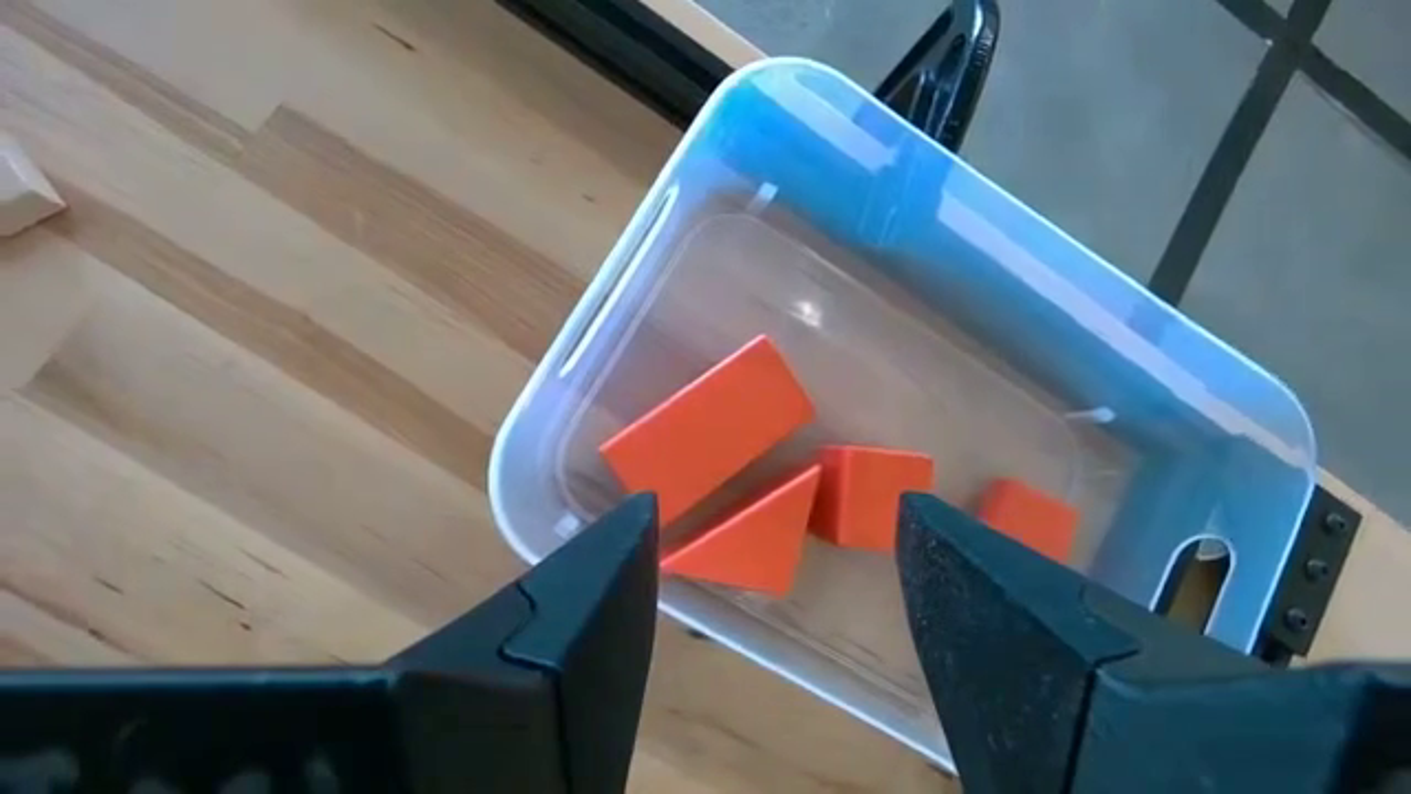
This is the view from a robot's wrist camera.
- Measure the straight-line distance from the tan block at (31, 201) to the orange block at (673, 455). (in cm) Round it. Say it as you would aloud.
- twenty centimetres
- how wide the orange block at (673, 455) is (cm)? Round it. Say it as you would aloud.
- three centimetres
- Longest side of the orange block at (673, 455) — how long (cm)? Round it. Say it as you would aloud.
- six centimetres
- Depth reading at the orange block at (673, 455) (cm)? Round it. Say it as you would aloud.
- twenty-one centimetres
